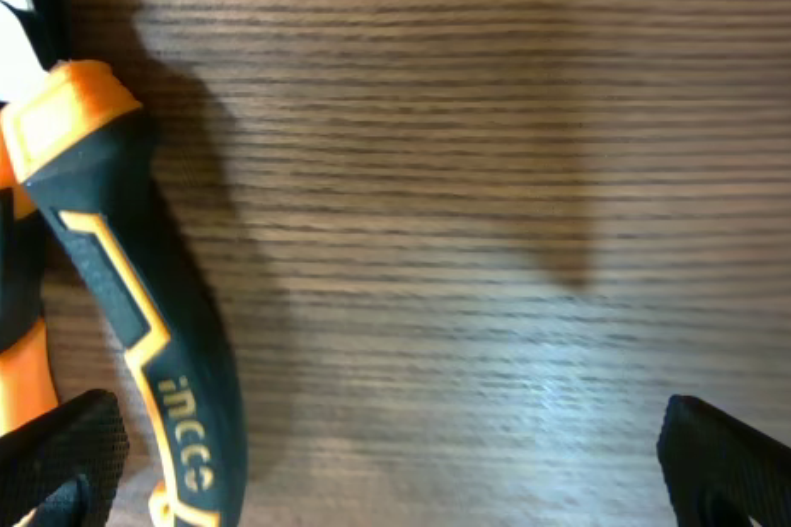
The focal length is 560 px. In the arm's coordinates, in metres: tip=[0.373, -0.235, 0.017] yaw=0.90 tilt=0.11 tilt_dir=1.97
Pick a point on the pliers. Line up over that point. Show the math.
Pliers: at (21, 137)
Going straight down, the gripper lands at: (387, 336)
Error right in the picture ≈ -0.059 m
Error up in the picture ≈ 0.048 m
Picture right, in the arm's axes = (cos(yaw), sin(yaw)) = (cos(0.90), sin(0.90)) = (0.622, 0.783)
Picture up, in the arm's axes = (-sin(yaw), cos(yaw)) = (-0.783, 0.622)
Move = error right × picture right + error up × picture up = -0.059 × (0.622, 0.783) + 0.048 × (-0.783, 0.622) = (-0.074, -0.016) m
New position = tip + move = (0.373, -0.235) + (-0.074, -0.016) = (0.299, -0.251) m
Distance to move = √((-0.074)² + (-0.016)²) = 0.076 m
Lined up before the move (within 0.02 m)? 0.076 ≥ 0.02, so no
